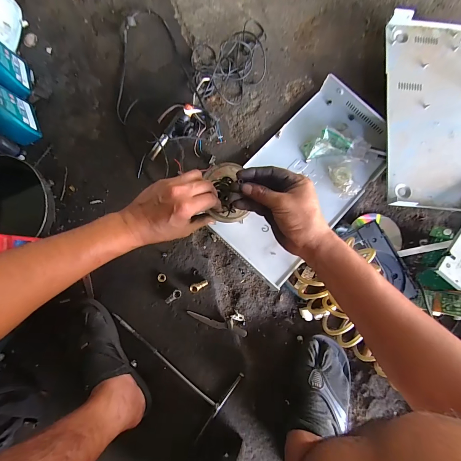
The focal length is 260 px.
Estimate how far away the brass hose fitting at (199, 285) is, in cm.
57.9
